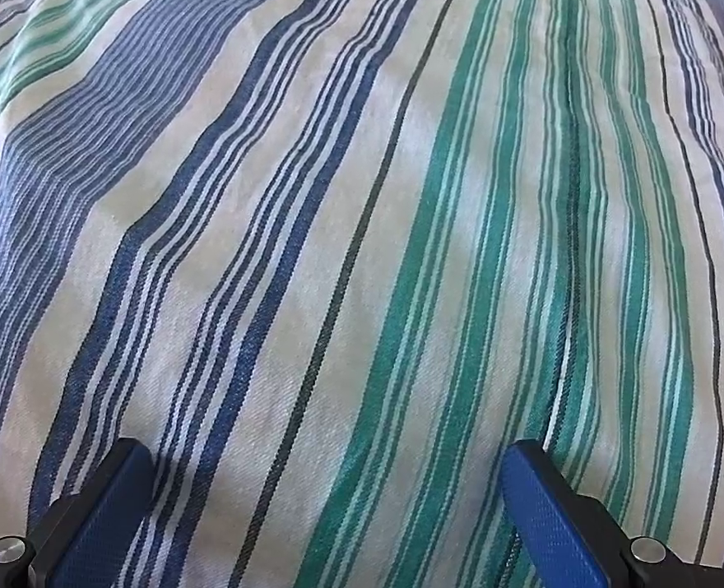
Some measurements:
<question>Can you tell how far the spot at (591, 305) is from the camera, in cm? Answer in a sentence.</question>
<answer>Seen from the camera, the spot at (591, 305) lies at a depth of 13.8 cm.</answer>
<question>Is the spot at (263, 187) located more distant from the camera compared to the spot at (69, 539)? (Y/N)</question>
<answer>Y</answer>
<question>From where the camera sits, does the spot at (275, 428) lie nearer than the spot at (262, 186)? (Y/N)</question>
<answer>Y</answer>
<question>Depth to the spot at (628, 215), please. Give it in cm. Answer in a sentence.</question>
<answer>The image puts the spot at (628, 215) at a depth of 15.8 cm.</answer>
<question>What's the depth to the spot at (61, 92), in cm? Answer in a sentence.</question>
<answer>The spot at (61, 92) lies at roughly 15.8 cm from the camera.</answer>
